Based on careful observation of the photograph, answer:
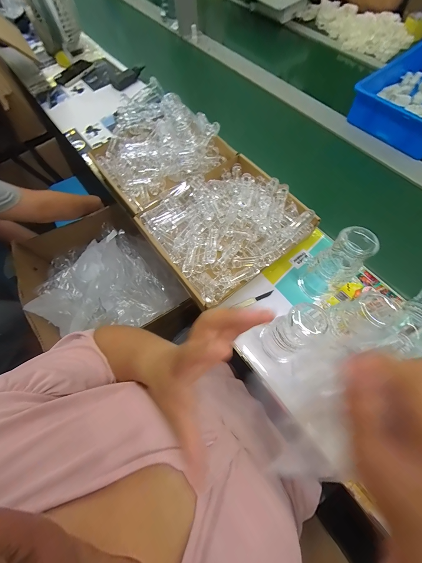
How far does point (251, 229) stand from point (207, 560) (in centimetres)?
48.8

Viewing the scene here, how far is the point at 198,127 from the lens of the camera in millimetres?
614

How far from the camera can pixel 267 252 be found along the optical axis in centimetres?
48.5

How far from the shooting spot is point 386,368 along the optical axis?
11.7cm

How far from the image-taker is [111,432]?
23.1 cm

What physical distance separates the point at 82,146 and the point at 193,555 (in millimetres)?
917

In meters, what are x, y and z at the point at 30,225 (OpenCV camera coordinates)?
(-0.607, -0.189, 0.782)

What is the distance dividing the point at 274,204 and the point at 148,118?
0.438 meters

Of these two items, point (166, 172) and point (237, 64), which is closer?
point (166, 172)

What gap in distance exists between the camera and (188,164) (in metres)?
0.589

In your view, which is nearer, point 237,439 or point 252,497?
point 252,497

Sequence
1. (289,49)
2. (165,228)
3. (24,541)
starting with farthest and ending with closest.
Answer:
(289,49) > (165,228) > (24,541)

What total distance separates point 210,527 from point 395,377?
0.692 ft

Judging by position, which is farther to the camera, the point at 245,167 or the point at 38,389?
the point at 245,167

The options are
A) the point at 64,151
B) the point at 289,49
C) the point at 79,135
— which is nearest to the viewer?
the point at 79,135

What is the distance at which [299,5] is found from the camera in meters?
0.983

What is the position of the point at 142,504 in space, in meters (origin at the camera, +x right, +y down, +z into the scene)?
(-0.059, 0.192, 0.200)

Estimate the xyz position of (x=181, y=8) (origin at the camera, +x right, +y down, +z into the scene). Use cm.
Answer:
(-12.0, -109.4, 93.2)

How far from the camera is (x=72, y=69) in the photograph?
884mm

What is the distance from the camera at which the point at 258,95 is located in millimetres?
1240

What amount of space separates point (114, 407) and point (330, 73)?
5.243ft

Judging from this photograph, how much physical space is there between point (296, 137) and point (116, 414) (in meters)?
1.543

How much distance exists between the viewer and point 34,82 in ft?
2.884
